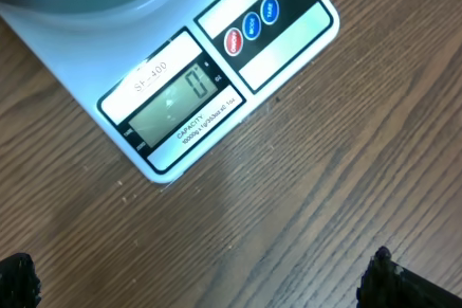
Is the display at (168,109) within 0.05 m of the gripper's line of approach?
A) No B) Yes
B) Yes
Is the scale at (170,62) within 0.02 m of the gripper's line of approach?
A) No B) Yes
A) No
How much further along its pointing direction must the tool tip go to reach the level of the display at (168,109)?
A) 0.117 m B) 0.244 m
A) 0.117 m
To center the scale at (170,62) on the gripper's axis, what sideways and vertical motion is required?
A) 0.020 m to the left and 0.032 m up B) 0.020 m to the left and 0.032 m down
A) 0.020 m to the left and 0.032 m up
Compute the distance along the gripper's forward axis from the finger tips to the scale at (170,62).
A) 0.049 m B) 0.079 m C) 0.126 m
C) 0.126 m
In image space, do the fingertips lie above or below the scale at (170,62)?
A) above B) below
B) below
